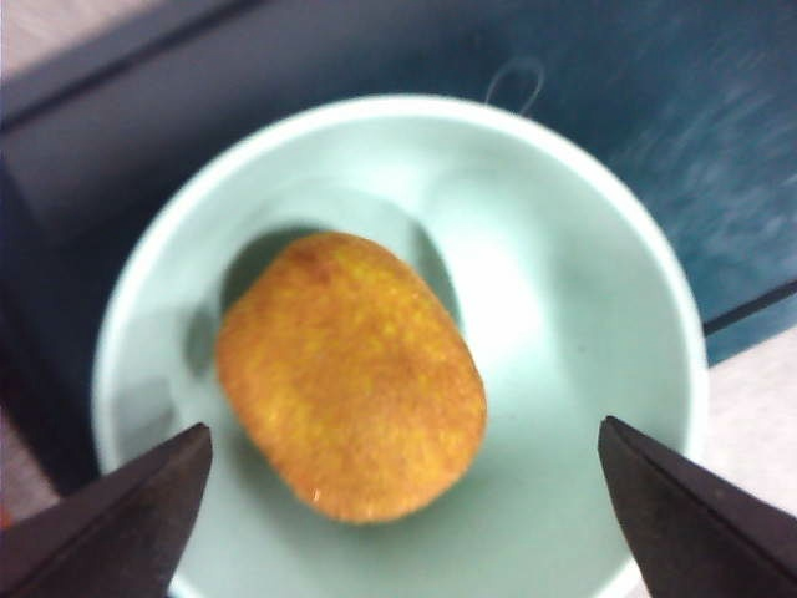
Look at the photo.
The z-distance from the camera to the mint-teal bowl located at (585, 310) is 160 mm.
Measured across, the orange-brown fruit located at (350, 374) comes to 55 mm.
